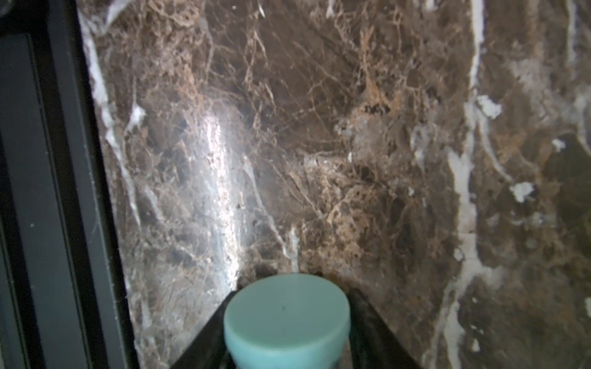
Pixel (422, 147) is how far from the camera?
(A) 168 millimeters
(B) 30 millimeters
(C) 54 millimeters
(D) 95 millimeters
D
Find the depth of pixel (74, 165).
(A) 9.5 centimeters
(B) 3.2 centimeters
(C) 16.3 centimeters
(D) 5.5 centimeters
A
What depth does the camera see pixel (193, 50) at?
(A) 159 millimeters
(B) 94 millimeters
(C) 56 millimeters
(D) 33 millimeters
B
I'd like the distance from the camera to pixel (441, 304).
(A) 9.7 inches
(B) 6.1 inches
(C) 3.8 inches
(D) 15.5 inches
C
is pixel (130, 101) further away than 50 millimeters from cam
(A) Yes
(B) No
A
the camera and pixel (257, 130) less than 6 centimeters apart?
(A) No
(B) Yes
A
